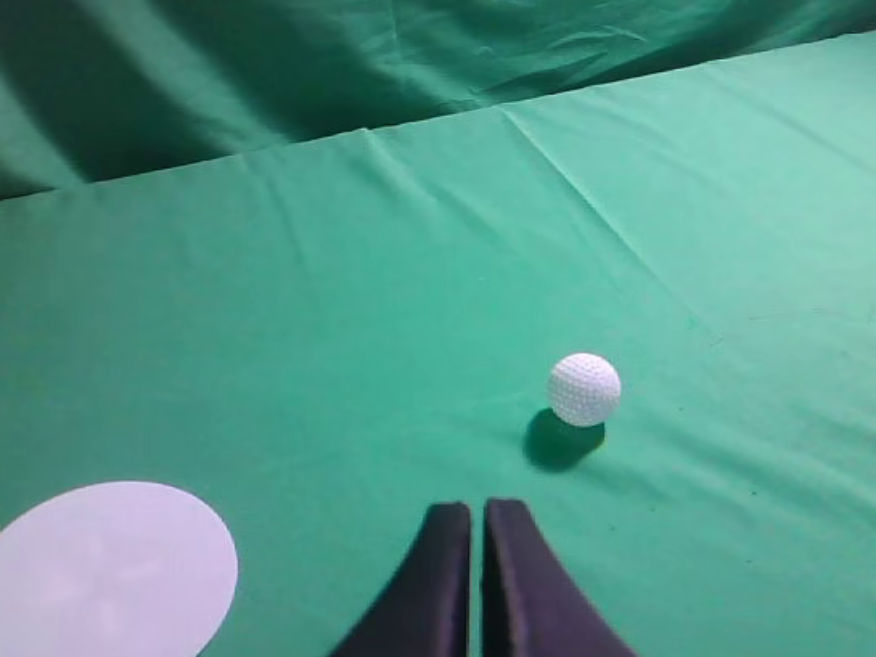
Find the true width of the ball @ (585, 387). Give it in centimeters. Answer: About 3.8 centimeters, judging by the image.
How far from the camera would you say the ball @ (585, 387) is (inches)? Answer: That's 16.4 inches.
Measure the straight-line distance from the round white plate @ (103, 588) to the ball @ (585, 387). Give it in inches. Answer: Estimated: 9.9 inches.
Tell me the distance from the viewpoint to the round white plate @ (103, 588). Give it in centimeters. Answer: 36.8 centimeters, roughly.
